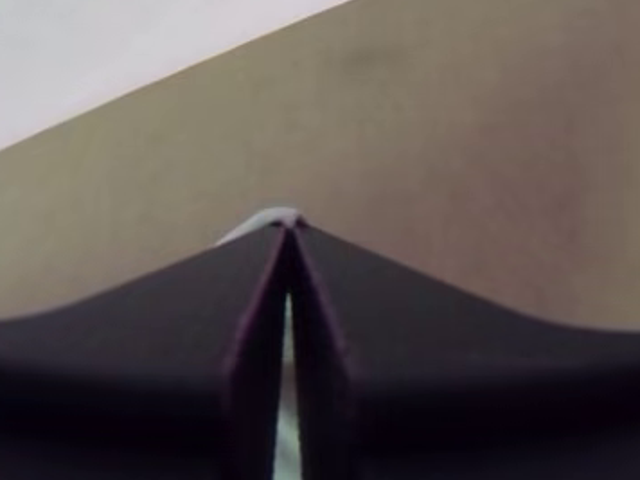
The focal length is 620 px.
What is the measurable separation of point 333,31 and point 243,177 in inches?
3.19

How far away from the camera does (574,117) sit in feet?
0.702

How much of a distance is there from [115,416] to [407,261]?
186 millimetres

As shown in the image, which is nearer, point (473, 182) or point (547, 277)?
point (547, 277)

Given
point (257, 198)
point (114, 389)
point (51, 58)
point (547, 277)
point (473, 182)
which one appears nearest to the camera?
point (114, 389)

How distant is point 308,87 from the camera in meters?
0.268

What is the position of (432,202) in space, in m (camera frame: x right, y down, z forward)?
(0.041, -0.013, 0.225)

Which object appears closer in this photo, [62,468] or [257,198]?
[62,468]

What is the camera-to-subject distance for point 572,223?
0.201 meters

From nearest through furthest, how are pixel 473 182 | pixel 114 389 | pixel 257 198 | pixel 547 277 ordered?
pixel 114 389 → pixel 547 277 → pixel 473 182 → pixel 257 198

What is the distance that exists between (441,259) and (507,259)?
24mm

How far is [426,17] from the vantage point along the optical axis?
25.7cm

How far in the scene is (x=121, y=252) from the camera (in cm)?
27.1

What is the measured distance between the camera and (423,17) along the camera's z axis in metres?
0.258

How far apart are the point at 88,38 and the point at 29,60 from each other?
4.1cm

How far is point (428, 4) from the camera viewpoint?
0.853ft

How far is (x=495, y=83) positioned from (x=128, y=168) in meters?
0.175

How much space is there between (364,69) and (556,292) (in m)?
0.128

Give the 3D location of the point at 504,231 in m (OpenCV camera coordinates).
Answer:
(0.064, -0.001, 0.210)

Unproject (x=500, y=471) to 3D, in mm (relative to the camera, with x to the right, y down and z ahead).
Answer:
(13, 18, 42)

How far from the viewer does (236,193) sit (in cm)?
26.0

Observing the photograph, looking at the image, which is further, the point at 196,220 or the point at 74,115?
the point at 74,115

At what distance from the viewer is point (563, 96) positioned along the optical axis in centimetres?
21.9
